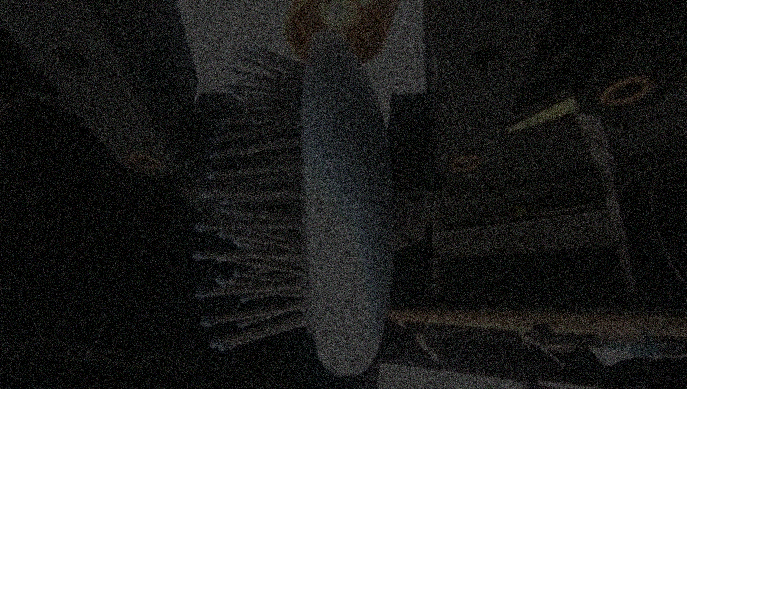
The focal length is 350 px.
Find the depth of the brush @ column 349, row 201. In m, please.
Roughly 0.067 m
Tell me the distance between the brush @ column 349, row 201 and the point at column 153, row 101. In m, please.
Roughly 0.041 m
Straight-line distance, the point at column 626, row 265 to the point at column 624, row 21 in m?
Roughly 1.556 m
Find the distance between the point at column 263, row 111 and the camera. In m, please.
Roughly 0.090 m
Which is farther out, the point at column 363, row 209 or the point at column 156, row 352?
The point at column 156, row 352
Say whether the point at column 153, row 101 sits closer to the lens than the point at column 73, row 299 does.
Yes
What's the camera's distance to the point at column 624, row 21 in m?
Roughly 0.047 m
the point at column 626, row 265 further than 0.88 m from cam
Yes
